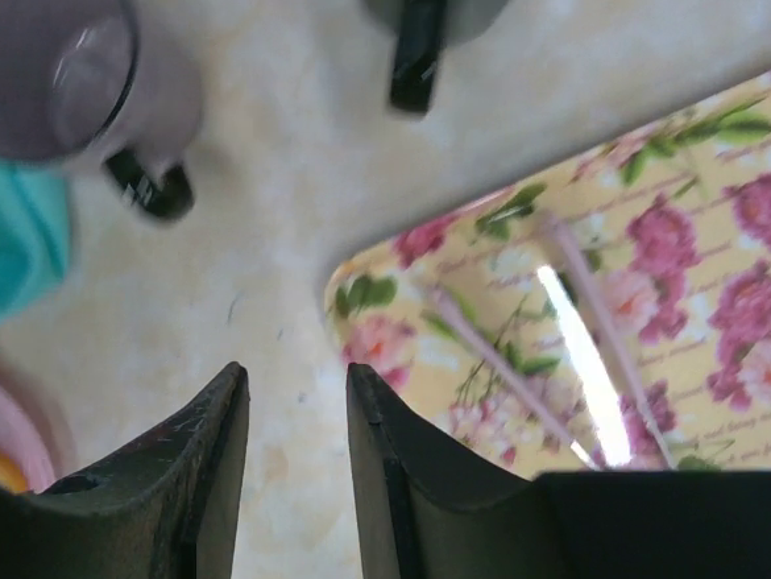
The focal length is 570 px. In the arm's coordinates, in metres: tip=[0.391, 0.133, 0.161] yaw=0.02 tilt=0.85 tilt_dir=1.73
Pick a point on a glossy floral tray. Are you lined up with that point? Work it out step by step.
Glossy floral tray: pixel (716, 207)
Spot straight below the gripper: (346, 328)
Error right in the picture: about 0.170 m
Error up in the picture: about 0.059 m
Picture right, in the arm's axes = (cos(yaw), sin(yaw)) = (cos(0.02), sin(0.02)) = (1.000, 0.020)
Picture up, in the arm's axes = (-sin(yaw), cos(yaw)) = (-0.020, 1.000)
Move = error right * picture right + error up * picture up = 0.170 * (1.000, 0.020) + 0.059 * (-0.020, 1.000) = (0.169, 0.062) m
New position = tip + move = (0.391, 0.133) + (0.169, 0.062) = (0.560, 0.195) m
Distance to move = sqrt(0.169^2 + 0.062^2) = 0.180 m
Lined up (within 0.02 m)? 0.180 >= 0.02, so no
